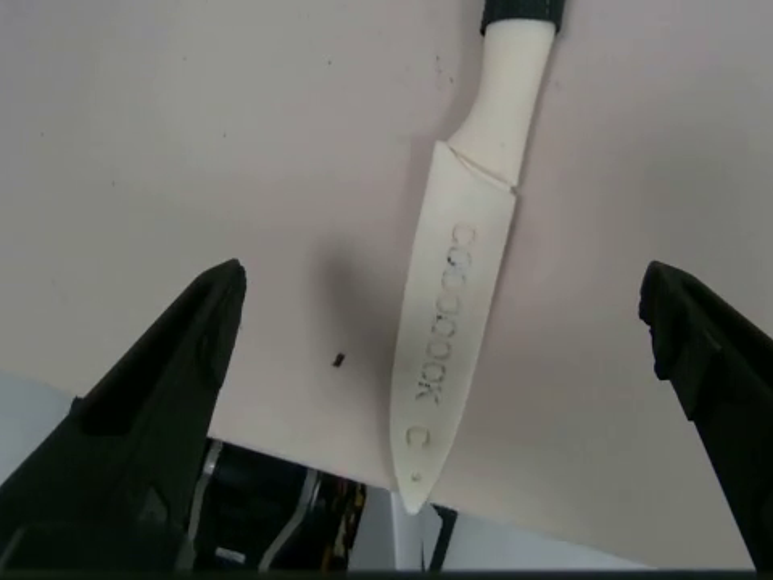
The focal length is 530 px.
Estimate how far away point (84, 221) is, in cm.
17.2
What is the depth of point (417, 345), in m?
0.169
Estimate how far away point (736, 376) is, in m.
0.085
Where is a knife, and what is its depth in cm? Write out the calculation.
Pixel: (479, 160)
Opposite edges: (415, 239), (501, 260)
Size in pixels = sqrt((501 - 415)**2 + (260 - 239)**2) = 89 px
True size ~ 2.7 cm
Distance = focal length * true size / size in pixels = 530 * 2.7 / 89 = 16.1 cm
